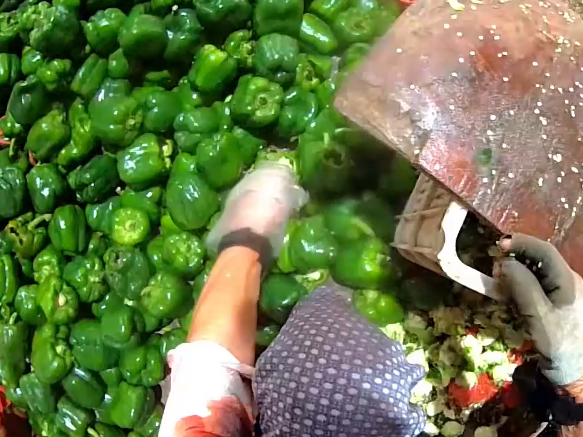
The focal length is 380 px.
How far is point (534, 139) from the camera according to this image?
29.6 cm

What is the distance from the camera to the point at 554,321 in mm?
234

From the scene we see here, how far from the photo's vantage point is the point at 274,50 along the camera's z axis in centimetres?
51.1

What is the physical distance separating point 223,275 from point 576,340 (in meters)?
0.33

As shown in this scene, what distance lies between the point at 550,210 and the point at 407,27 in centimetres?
22.1

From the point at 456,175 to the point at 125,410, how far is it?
0.60 m

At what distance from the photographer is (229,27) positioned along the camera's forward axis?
1.724ft

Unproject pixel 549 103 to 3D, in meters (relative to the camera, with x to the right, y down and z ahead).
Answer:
(0.247, -0.127, 0.297)

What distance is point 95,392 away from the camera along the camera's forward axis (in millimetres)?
519

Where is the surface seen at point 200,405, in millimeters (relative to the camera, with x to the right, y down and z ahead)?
(-76, 137, 254)

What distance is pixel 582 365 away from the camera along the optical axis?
0.22 meters

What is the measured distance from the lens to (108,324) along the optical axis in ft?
1.66

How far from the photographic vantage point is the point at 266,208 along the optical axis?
435 mm

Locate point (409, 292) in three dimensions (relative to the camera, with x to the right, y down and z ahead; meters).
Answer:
(0.184, 0.115, 0.555)

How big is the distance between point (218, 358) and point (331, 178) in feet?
1.00

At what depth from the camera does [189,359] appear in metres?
0.29
